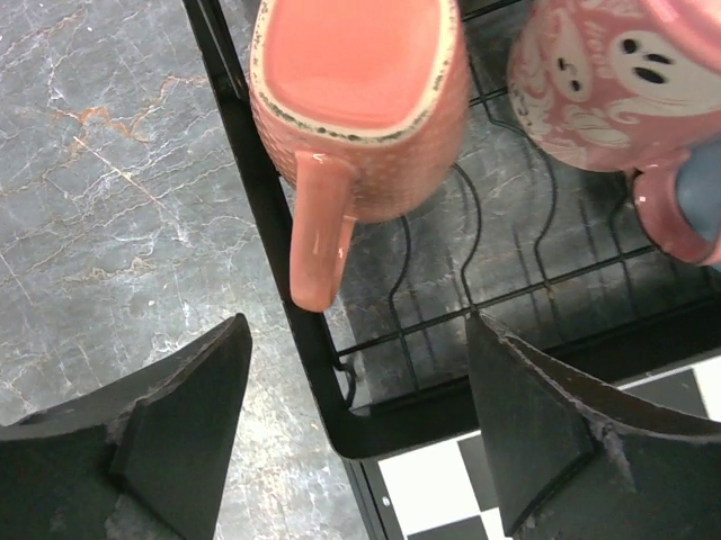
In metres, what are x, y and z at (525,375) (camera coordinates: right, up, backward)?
(0.032, -0.021, -0.094)

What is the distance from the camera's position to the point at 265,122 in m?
0.13

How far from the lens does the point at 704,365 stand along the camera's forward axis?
0.20 meters

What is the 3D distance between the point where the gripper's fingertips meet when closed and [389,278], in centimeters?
10.1

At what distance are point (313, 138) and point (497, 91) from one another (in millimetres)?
128

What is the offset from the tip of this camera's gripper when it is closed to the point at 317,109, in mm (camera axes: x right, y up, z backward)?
(-10, 58, 27)

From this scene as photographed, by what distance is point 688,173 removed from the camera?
0.640 feet

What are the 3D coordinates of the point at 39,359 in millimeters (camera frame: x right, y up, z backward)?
(-176, -49, -266)

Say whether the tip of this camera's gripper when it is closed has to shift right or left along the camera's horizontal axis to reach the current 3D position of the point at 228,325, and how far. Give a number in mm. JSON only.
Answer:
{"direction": "left", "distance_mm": 35}

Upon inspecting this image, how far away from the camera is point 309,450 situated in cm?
25.8

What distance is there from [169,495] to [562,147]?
18.6cm

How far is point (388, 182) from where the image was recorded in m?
0.14

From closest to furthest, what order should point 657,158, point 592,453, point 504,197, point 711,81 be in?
1. point 592,453
2. point 711,81
3. point 657,158
4. point 504,197

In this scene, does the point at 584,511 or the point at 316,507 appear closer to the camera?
the point at 584,511

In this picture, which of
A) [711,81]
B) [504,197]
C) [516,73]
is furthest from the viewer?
[504,197]

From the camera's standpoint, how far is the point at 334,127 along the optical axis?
0.405ft

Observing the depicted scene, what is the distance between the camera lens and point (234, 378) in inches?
4.87

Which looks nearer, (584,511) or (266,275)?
(584,511)

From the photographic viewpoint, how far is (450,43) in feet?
0.39

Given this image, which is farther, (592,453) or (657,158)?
(657,158)

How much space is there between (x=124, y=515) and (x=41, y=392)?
0.808 feet

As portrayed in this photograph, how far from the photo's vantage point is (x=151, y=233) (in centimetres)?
25.8

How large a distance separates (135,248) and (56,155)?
0.216 feet

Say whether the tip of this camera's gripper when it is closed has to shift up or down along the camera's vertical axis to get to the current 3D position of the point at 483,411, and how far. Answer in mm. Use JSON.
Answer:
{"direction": "down", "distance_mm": 18}

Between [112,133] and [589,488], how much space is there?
0.27 meters

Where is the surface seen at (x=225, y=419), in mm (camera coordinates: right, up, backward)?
(-32, -36, -116)

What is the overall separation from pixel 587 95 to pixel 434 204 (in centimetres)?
10.3
